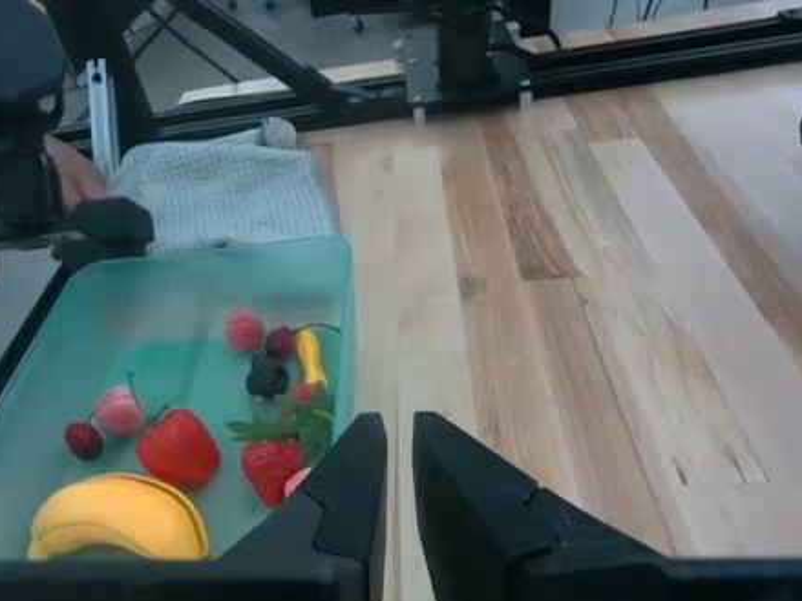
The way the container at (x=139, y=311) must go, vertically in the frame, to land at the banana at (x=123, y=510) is down.
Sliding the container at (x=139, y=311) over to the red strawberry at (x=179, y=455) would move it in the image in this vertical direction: down.
